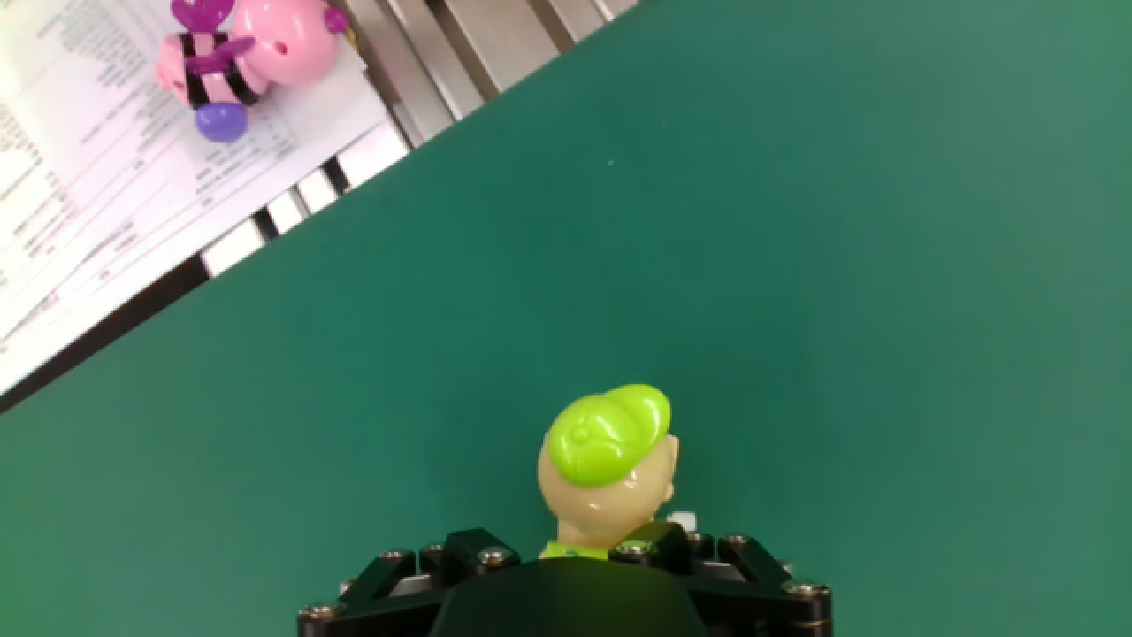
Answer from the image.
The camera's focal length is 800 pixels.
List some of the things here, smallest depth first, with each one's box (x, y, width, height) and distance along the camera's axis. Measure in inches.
1. pink bee toy: [156, 0, 192, 142]; 13.6 in
2. white paper sheet: [0, 0, 387, 393]; 15.5 in

